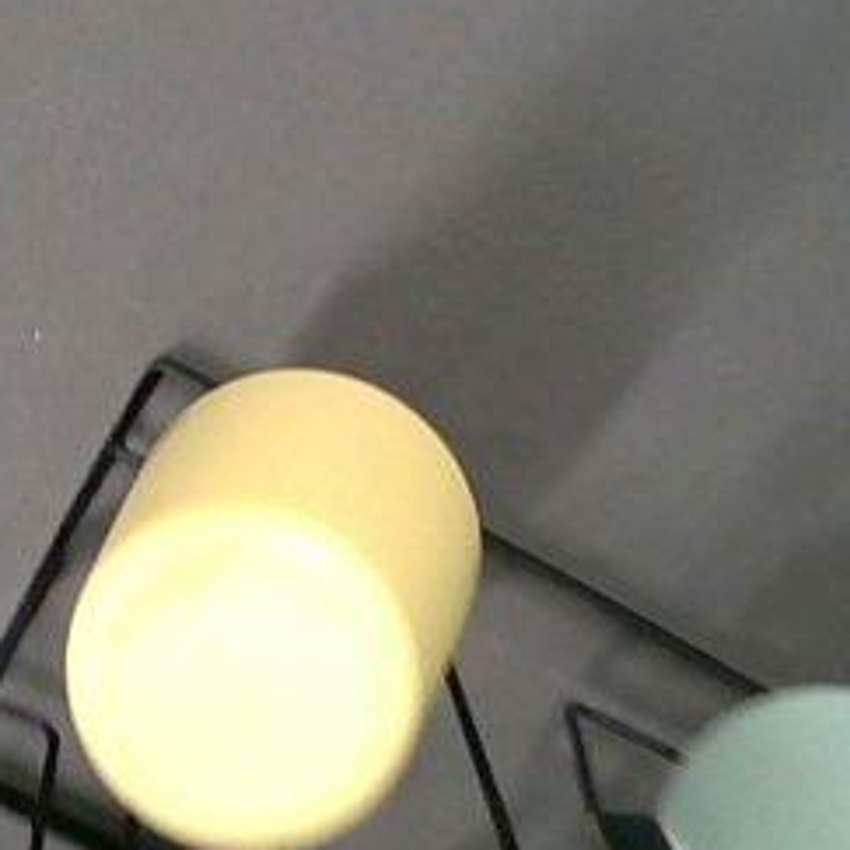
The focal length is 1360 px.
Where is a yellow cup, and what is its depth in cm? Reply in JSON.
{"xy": [278, 592], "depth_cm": 20.6}
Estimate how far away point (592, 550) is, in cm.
36.2
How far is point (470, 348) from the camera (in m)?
0.352
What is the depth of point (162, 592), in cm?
20.8
